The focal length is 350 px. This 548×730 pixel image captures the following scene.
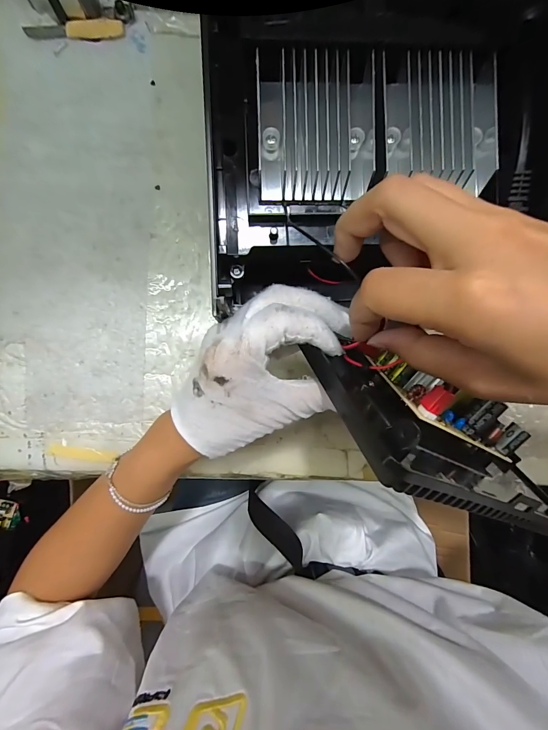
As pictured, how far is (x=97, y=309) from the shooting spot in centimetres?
30.7

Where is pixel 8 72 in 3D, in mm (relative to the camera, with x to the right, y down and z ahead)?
(-232, -256, 306)

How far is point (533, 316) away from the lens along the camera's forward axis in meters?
0.114

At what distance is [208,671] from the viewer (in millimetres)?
223

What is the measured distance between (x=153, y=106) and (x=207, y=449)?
301 mm

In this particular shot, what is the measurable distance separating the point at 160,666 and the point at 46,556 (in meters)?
0.123

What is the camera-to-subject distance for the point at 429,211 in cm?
13.3

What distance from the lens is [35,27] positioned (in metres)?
0.300

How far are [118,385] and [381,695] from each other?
28.5cm

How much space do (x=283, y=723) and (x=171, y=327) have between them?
27.6 centimetres

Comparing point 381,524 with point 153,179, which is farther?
point 381,524

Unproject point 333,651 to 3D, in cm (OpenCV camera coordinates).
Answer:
(4.0, 19.2, 23.5)

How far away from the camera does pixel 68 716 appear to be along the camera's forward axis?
8.36 inches

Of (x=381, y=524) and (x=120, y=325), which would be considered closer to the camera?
(x=120, y=325)

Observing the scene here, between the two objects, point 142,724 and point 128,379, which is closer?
point 142,724

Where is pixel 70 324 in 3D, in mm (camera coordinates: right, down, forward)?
(-179, -36, 308)

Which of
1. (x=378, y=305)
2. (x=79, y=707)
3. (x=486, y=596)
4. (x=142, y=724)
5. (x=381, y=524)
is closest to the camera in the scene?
(x=378, y=305)

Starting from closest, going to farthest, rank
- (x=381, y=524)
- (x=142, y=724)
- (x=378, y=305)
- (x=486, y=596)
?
(x=378, y=305), (x=142, y=724), (x=486, y=596), (x=381, y=524)

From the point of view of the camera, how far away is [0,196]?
12.01 inches

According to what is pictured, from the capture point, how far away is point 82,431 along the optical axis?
308 millimetres

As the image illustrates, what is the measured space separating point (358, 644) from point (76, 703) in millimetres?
184

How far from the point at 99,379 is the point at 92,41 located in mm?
292

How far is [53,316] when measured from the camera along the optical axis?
307 mm
